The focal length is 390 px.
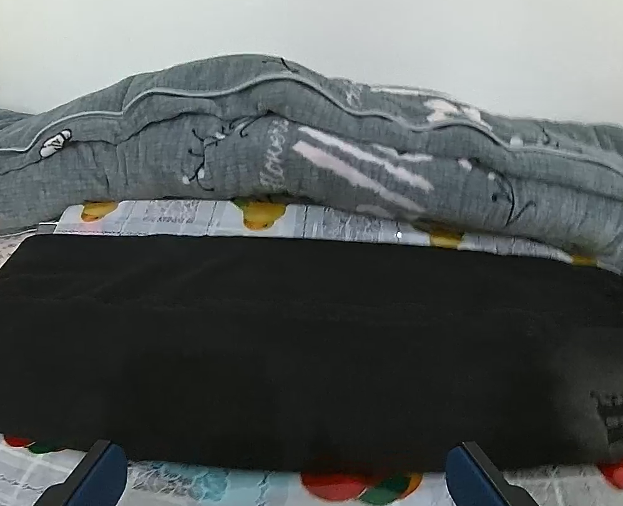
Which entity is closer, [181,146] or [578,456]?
[578,456]

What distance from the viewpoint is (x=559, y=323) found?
34.3cm

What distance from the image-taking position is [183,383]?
257 mm

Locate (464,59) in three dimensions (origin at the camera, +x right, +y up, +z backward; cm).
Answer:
(29.7, 39.3, -64.6)

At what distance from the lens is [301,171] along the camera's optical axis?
0.474 m

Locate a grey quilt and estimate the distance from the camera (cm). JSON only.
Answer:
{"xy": [268, 151], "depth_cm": 47.8}

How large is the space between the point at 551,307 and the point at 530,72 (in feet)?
1.746

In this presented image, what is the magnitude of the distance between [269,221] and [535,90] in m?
0.619

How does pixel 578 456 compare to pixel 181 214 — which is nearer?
pixel 578 456

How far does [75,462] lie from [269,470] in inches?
5.39

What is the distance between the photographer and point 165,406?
238 millimetres

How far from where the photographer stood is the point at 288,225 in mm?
493

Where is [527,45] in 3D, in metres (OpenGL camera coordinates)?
(0.433, 0.447, -0.610)

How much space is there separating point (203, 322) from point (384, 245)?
24.6 cm

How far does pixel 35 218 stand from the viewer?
1.631ft

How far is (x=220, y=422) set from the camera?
23.2 cm

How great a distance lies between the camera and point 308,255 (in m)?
0.434
